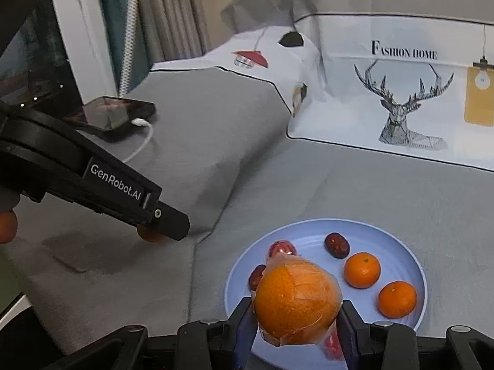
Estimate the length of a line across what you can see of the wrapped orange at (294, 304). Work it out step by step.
Real span: about 3.7 cm
Endpoints: (275, 345), (314, 263)
Span in pixels = sqrt((314 - 275)^2 + (345 - 263)^2) = 91 px
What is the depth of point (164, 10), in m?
0.791
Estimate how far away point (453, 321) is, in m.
0.307
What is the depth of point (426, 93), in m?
0.590
